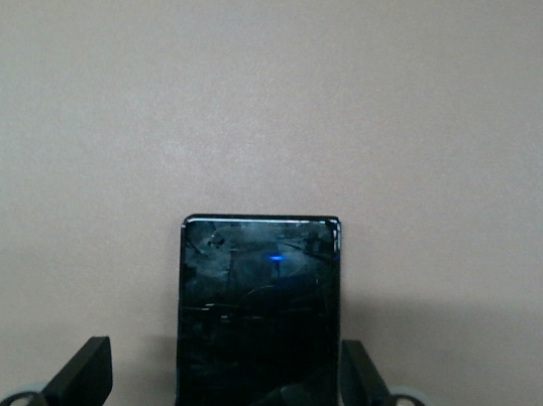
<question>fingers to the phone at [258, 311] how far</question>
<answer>20 mm</answer>
